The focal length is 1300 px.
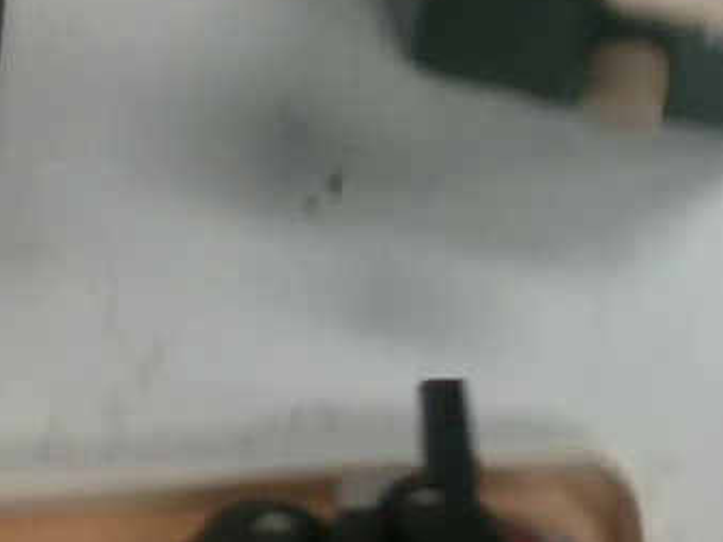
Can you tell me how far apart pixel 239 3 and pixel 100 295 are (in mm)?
116

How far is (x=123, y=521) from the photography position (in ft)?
1.338

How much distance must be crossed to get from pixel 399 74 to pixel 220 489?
0.509 ft

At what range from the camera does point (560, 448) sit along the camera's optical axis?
418 millimetres

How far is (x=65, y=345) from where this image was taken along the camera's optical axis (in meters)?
0.423

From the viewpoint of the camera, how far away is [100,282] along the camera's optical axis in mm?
429

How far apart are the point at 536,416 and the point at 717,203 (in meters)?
0.099

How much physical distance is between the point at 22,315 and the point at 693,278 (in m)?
0.221

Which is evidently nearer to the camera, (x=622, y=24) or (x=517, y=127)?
(x=622, y=24)

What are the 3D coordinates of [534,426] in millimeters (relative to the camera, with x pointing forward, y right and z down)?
(421, 56, 50)

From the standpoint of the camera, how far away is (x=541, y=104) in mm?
451

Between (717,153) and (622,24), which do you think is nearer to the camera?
(622,24)

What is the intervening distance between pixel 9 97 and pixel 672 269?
0.232 meters

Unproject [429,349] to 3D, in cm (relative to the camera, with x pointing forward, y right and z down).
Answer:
(42.7, 2.2, 2.6)

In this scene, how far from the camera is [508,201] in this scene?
0.442m

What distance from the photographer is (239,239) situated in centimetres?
43.6

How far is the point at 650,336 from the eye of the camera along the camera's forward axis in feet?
1.413

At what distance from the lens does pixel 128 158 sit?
0.444 m

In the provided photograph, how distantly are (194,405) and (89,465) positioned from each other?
1.44 inches

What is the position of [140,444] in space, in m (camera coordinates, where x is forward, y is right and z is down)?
(0.415, -0.069, 0.054)
